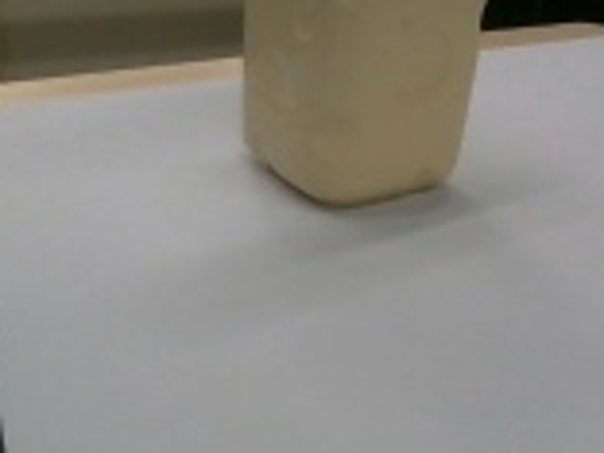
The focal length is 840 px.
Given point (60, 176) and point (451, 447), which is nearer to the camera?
point (451, 447)

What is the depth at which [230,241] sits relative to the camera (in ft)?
1.093

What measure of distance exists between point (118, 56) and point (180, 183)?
52.45 inches

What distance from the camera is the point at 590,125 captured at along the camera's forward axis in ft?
1.580

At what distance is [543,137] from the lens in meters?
0.460

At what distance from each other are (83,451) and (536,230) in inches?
8.62

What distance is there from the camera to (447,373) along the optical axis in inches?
10.42

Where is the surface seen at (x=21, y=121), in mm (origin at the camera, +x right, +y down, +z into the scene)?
(-141, -52, 430)

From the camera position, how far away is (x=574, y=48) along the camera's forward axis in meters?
0.631

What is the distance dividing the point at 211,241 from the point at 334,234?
0.166 feet

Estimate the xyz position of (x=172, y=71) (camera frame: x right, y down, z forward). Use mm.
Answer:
(-88, -104, 584)

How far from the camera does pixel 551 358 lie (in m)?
0.276

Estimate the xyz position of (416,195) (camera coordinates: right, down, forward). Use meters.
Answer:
(0.051, -0.013, 0.382)

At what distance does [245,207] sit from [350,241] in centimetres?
5.1

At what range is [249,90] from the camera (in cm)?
37.9

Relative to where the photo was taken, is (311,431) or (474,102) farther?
(474,102)

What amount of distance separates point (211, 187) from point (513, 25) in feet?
4.193

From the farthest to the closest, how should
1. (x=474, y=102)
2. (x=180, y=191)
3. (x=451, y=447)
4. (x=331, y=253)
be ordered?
1. (x=474, y=102)
2. (x=180, y=191)
3. (x=331, y=253)
4. (x=451, y=447)

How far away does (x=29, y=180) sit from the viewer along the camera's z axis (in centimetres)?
37.0

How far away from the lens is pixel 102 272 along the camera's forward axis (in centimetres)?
30.5

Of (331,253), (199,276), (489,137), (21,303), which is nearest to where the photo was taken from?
(21,303)

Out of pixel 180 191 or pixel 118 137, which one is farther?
pixel 118 137

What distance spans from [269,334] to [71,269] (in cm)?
8.2
